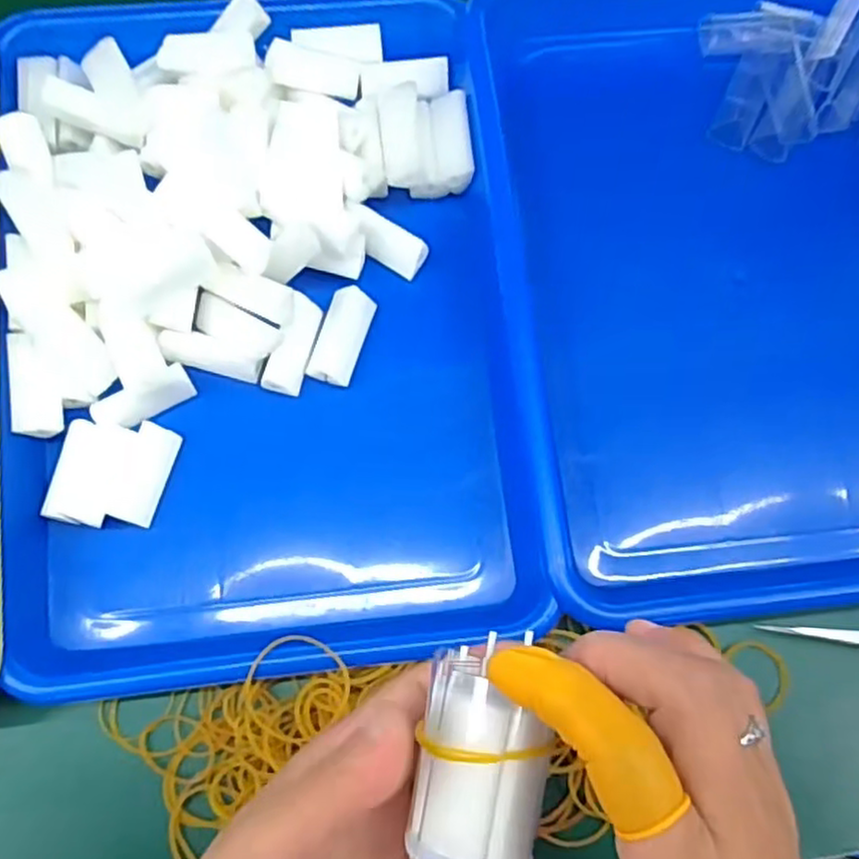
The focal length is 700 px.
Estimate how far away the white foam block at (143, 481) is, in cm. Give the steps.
Edges: (161, 426), (125, 523)
True size: about 4.7 cm
Apparent size = sqrt((161 - 125)^2 + (523 - 426)^2) = 103 px
Distance from the camera = focal length * true size / apparent size = 700 * 4.7 / 103 = 31.9 cm
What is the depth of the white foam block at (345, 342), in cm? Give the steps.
Edges: (359, 288), (325, 382)
True size: about 4.8 cm
Apparent size = sqrt((359 - 325)^2 + (382 - 288)^2) = 100 px
Distance from the camera = focal length * true size / apparent size = 700 * 4.8 / 100 = 33.6 cm
